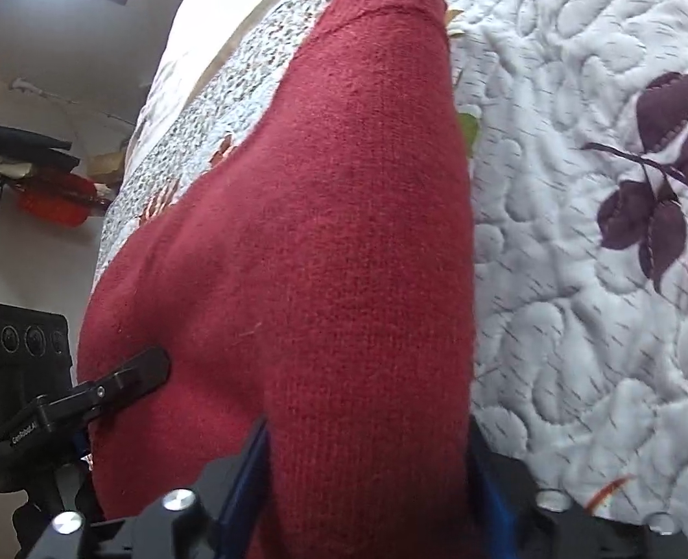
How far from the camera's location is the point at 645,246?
78 mm

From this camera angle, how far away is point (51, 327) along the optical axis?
9.09 inches

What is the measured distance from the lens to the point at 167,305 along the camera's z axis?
0.17m

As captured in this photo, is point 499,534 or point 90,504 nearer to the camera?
point 499,534

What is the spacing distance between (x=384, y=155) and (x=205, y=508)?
9.3 centimetres

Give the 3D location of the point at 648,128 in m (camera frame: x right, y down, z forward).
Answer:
(0.078, -0.043, 0.077)

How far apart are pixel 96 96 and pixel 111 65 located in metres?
0.30

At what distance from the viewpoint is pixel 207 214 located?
0.17 m

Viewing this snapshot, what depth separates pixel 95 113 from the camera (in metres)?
2.15

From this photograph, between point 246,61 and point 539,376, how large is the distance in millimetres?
441

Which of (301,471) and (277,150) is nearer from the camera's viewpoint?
(301,471)

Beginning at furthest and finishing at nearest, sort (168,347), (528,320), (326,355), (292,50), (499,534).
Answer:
1. (292,50)
2. (168,347)
3. (528,320)
4. (326,355)
5. (499,534)

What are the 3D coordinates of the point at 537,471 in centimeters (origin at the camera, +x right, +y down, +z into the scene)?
(5.5, 5.3, 9.3)

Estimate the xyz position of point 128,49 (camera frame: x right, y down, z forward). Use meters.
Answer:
(-1.260, -1.377, 1.791)

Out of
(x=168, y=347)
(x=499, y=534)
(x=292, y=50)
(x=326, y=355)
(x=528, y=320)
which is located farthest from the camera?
(x=292, y=50)

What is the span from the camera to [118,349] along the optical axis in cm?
18.0

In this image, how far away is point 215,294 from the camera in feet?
0.47

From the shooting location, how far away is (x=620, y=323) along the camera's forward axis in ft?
0.27

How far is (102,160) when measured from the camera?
2.14 meters

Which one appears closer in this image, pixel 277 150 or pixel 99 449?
pixel 277 150

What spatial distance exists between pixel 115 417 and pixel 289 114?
0.17 meters

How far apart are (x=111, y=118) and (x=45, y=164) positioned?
86.3 cm
